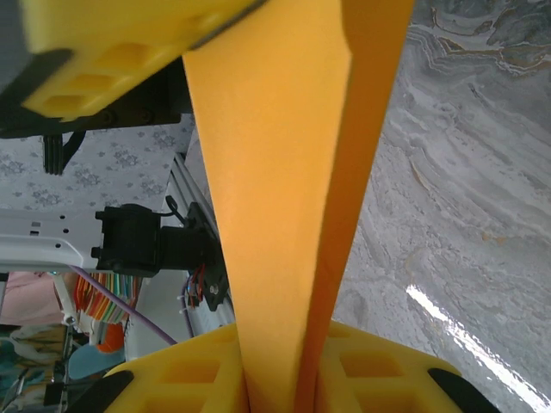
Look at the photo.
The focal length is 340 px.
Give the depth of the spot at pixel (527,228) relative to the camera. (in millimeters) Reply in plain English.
Maybe 161 millimeters.
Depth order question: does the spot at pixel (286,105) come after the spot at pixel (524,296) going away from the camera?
No
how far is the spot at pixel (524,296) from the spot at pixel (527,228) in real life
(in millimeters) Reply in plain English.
Looks like 32 millimeters.
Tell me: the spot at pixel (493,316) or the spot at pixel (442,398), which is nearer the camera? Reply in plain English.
That would be the spot at pixel (442,398).
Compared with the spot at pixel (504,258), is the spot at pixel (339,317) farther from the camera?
Yes
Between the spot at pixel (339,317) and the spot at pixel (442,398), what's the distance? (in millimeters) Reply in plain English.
Straight line: 212 millimeters.
